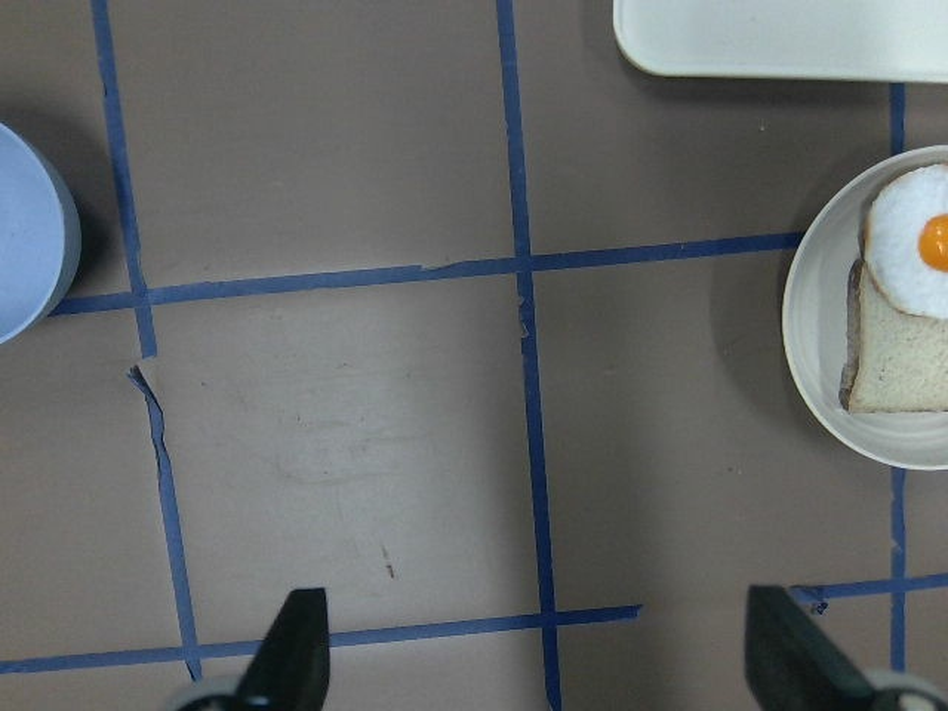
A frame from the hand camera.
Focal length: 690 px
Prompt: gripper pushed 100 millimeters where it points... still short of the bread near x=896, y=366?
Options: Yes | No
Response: Yes

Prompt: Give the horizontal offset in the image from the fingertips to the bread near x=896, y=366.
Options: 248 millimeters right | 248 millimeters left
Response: 248 millimeters right

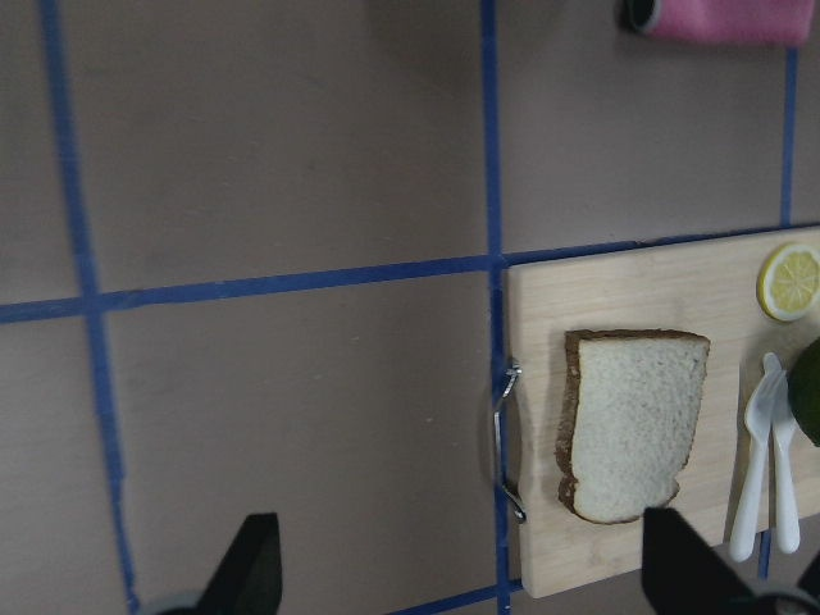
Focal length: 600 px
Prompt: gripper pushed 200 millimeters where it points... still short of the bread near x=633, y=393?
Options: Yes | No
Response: Yes

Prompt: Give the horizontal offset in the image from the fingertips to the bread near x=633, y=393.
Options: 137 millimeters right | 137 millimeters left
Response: 137 millimeters right

